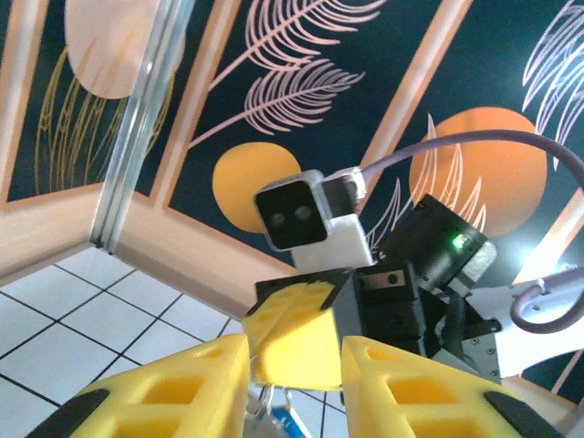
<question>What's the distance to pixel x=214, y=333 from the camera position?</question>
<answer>61 cm</answer>
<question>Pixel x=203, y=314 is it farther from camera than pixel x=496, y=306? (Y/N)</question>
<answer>Y</answer>
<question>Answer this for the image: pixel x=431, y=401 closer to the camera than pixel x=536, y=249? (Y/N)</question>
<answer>Y</answer>
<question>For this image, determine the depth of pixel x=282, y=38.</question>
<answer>62 cm</answer>
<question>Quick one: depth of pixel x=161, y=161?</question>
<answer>71 cm</answer>
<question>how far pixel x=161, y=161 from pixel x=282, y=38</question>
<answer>32 cm</answer>
